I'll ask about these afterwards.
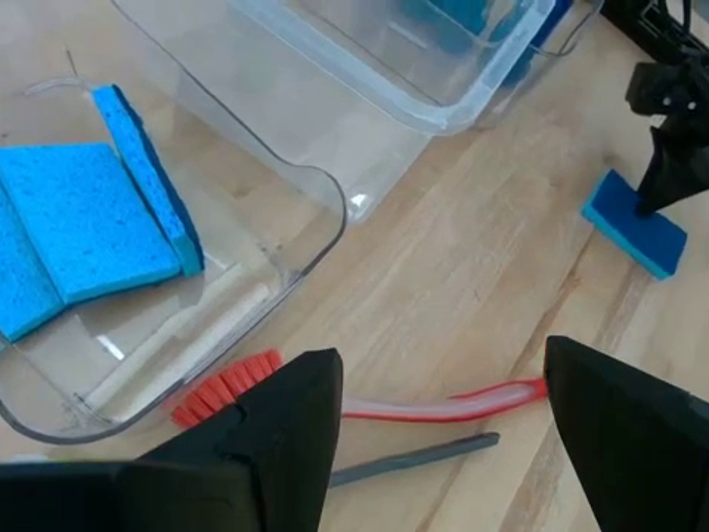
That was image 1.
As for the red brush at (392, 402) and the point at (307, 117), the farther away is the point at (307, 117).
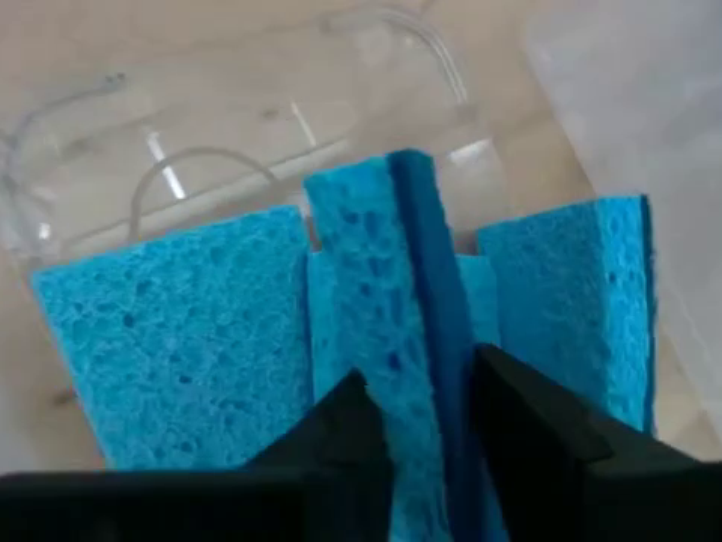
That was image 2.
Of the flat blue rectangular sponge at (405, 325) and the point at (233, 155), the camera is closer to the flat blue rectangular sponge at (405, 325).
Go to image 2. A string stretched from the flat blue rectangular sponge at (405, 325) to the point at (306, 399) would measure 0.044 m.
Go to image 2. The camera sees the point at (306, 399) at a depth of 0.114 m.
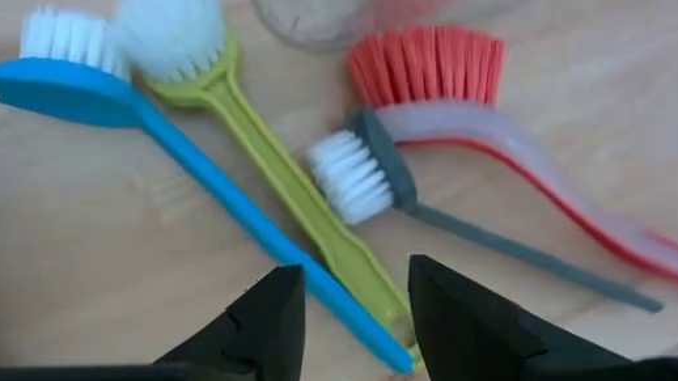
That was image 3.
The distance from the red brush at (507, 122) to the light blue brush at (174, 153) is 0.142 m.
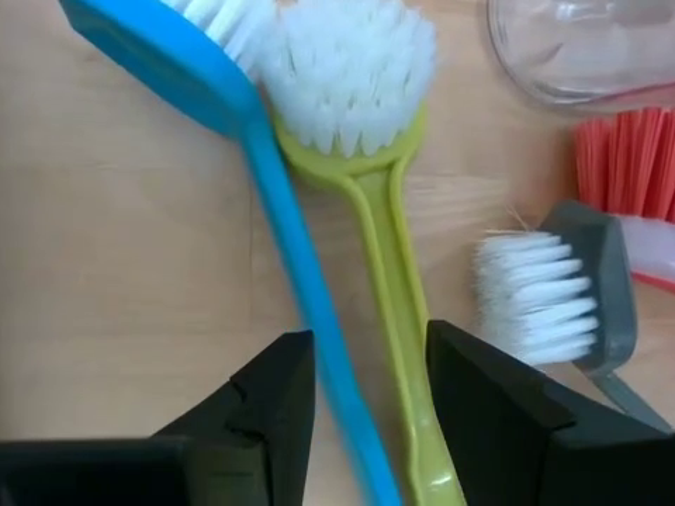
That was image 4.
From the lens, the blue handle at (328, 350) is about 0.123 m away.
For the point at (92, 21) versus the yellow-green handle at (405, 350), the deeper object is the yellow-green handle at (405, 350).
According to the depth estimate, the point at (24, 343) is 0.127 m from the camera.
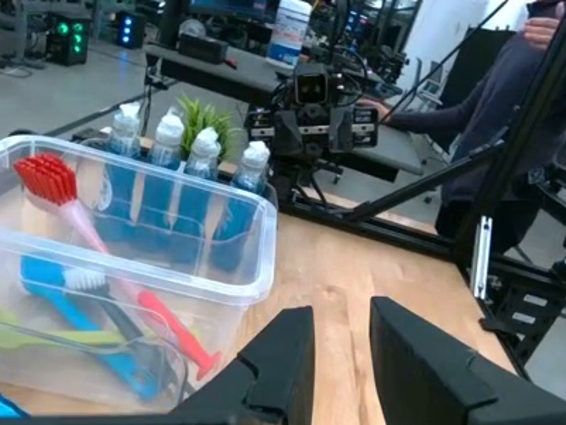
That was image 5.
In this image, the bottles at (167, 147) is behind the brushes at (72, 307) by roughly 0.232 m.
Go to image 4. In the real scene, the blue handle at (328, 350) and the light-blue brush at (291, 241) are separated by 0.031 m, point to point.
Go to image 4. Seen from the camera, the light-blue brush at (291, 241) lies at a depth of 0.117 m.
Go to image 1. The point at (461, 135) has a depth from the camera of 0.437 m.
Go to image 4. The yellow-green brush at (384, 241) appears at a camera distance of 0.119 m.
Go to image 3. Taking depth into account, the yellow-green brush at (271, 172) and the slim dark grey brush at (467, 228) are 0.093 m apart.
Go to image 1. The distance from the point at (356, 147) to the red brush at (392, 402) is 0.210 m.
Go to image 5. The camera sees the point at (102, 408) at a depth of 0.367 m.
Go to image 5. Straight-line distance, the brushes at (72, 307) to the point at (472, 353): 0.310 m.
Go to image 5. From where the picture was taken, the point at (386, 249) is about 0.822 m away.
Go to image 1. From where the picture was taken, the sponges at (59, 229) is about 0.277 m away.
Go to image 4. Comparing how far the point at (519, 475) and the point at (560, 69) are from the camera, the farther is the point at (560, 69).
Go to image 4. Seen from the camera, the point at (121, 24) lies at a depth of 0.089 m.
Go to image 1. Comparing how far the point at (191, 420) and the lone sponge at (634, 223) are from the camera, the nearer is the point at (191, 420).
